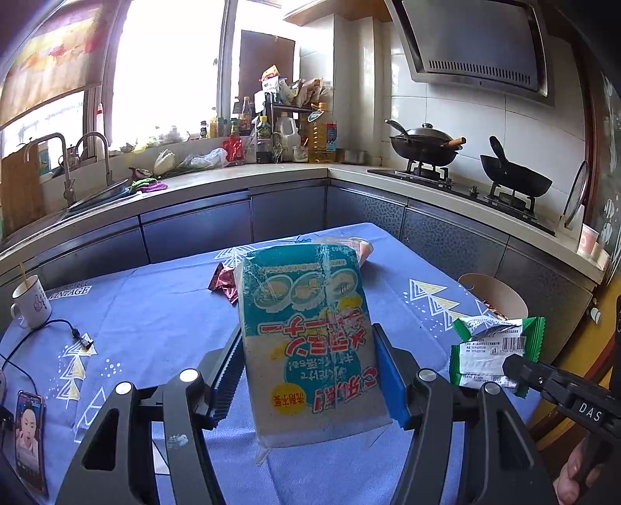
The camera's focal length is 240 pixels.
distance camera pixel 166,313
approximately 33.9 centimeters
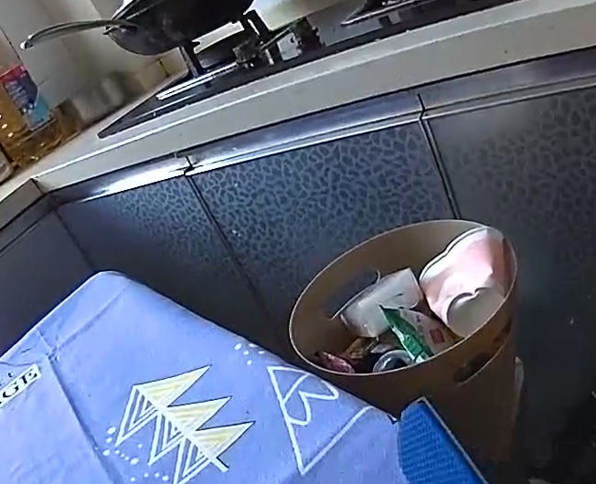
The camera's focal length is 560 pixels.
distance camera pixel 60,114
approximately 126.0 centimeters
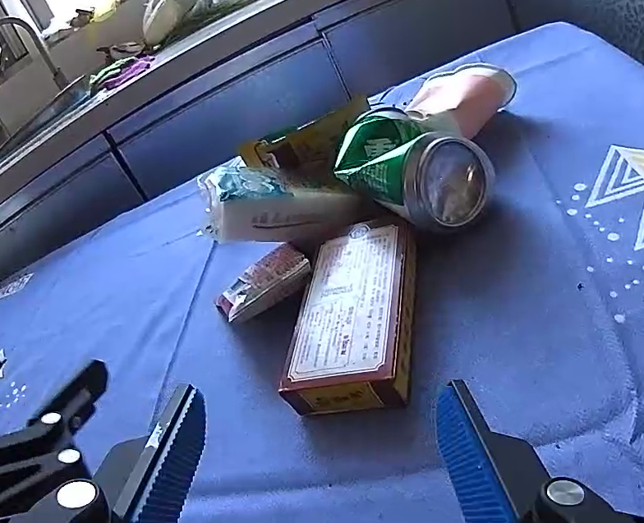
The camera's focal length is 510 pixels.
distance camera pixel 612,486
approximately 15.6 centimeters
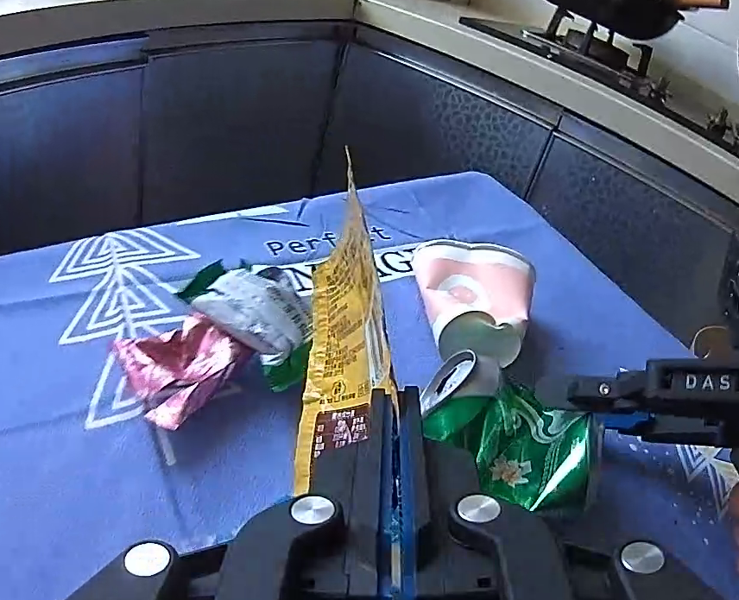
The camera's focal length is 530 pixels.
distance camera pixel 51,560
approximately 18.2 centimeters
